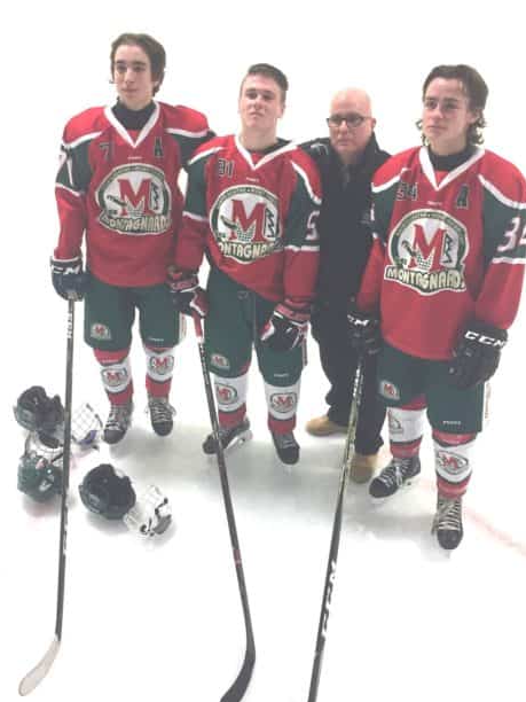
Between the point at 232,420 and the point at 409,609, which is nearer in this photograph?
the point at 409,609

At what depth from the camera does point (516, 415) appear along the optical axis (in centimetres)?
237

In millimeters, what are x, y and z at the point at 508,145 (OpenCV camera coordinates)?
(1484, -1244, 4116)

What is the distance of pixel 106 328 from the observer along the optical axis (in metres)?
2.02

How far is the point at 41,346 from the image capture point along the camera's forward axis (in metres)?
2.70

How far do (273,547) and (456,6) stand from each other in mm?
4513

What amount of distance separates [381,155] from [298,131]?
2493 millimetres

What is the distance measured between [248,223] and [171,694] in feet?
3.68

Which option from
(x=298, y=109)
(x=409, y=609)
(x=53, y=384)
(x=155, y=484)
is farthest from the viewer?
(x=298, y=109)

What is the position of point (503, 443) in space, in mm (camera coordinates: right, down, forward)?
(802, 308, 2243)

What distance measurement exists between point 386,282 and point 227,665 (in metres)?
0.96

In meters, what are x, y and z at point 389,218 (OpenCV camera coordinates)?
(0.30, -0.31, 1.60)

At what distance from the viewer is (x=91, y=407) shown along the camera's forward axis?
7.03 feet

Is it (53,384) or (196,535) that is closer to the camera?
(196,535)

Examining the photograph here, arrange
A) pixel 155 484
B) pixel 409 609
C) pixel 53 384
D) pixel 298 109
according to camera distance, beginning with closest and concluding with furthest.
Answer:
1. pixel 409 609
2. pixel 155 484
3. pixel 53 384
4. pixel 298 109

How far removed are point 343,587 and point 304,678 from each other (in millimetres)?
277

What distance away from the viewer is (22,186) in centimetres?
405

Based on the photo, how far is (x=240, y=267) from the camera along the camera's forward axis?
1802 mm

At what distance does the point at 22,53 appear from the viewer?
504 centimetres

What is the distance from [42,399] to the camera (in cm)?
210

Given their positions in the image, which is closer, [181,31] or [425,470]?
[425,470]

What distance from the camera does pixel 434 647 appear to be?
154 cm

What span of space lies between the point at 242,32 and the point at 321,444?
3.62m
